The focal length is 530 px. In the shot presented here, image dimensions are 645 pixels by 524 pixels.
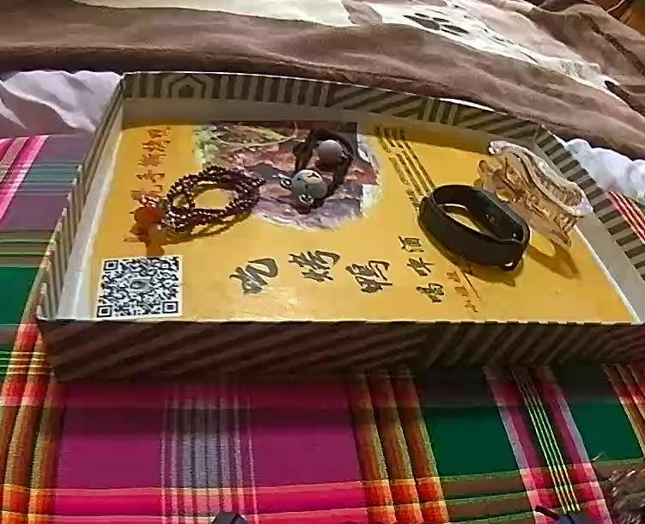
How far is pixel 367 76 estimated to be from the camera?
61.7 cm

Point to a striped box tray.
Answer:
(326,348)

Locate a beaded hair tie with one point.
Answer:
[319, 169]

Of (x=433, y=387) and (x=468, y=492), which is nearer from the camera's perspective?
(x=468, y=492)

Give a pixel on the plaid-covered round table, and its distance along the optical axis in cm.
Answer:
(240, 447), 18.0 cm

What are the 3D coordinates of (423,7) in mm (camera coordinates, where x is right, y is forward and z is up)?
(214, 1158, 626)

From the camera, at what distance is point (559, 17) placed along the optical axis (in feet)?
4.638

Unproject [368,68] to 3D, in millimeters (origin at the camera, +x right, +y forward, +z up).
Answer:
(49, 641, 249)

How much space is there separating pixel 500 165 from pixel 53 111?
422mm

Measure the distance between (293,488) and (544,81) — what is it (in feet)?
3.042

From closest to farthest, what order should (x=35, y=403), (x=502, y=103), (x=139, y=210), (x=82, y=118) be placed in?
(x=35, y=403), (x=139, y=210), (x=82, y=118), (x=502, y=103)

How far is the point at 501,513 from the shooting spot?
0.175 m

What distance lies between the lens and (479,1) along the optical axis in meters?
1.532

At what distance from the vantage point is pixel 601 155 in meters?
0.649

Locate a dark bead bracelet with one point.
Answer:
[210,198]

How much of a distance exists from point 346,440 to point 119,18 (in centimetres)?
68.1

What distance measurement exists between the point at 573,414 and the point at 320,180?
0.592ft

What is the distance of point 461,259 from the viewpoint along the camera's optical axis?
0.286m

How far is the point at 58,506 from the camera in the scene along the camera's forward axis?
0.490 feet

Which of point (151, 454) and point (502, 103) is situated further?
point (502, 103)

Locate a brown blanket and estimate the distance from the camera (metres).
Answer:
[240, 3], 0.799 metres

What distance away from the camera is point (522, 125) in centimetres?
40.8

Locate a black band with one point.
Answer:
(472, 223)
